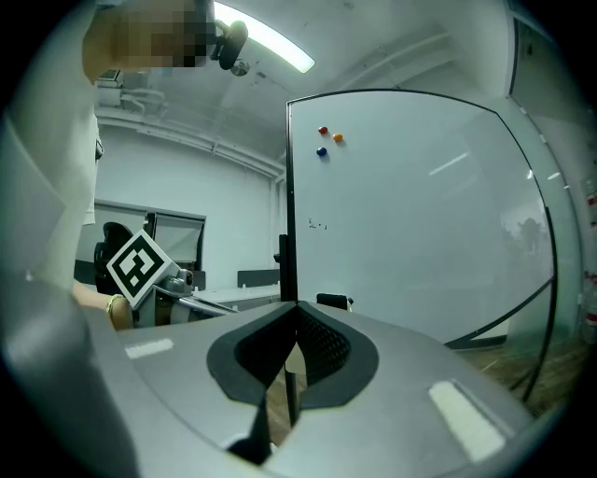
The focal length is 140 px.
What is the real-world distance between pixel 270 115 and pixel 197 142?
1.273 meters

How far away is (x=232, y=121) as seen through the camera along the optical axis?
1914 mm

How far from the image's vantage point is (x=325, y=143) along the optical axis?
374mm

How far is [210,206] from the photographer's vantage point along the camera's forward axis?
1.826 metres

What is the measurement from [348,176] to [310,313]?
34.2 centimetres

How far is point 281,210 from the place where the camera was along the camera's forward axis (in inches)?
101.66

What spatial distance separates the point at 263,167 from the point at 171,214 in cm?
162.3

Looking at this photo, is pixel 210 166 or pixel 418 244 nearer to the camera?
pixel 418 244

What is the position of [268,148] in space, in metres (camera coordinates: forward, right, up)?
(2.486, -0.607, 1.701)

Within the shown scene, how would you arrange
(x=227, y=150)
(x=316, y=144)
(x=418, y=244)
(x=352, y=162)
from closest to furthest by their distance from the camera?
1. (x=418, y=244)
2. (x=352, y=162)
3. (x=316, y=144)
4. (x=227, y=150)

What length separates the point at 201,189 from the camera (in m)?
1.773

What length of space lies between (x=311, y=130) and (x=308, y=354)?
533mm

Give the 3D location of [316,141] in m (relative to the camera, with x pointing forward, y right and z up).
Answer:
(0.383, 0.054, 0.287)

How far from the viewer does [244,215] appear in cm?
215.2

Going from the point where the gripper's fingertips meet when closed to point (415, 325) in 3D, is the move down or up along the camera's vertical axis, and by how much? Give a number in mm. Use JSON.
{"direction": "down", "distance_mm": 148}

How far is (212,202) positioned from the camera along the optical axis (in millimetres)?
1853

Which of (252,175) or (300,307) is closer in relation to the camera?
(300,307)

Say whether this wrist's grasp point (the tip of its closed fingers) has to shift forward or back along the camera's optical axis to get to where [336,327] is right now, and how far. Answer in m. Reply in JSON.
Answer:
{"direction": "back", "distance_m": 0.038}

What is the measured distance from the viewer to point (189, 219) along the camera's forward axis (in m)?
1.718

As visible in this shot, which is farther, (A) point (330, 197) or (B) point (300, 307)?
(A) point (330, 197)

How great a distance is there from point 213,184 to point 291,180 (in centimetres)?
208.1

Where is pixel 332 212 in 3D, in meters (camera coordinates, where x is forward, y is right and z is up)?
(0.330, 0.080, 0.055)

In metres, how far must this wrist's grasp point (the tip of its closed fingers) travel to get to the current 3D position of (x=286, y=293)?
0.224

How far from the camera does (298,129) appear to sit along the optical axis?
412mm

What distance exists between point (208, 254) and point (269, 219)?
114.1 cm

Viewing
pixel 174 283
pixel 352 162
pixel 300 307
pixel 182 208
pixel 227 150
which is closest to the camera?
pixel 300 307

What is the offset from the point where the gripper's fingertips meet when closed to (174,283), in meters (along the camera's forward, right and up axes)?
(0.020, -0.136, -0.002)
